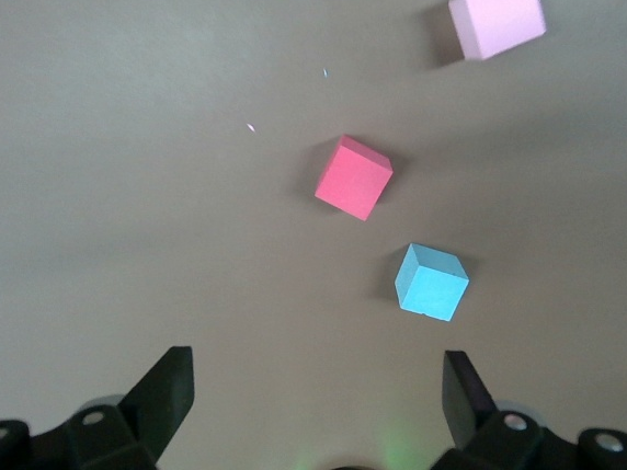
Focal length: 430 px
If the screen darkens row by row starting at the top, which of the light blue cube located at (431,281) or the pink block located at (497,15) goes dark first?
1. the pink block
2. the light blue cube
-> 1. the pink block
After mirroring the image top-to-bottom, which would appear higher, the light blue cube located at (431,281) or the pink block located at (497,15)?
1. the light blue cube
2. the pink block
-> 1. the light blue cube
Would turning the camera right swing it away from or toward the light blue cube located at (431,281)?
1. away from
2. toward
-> 2. toward
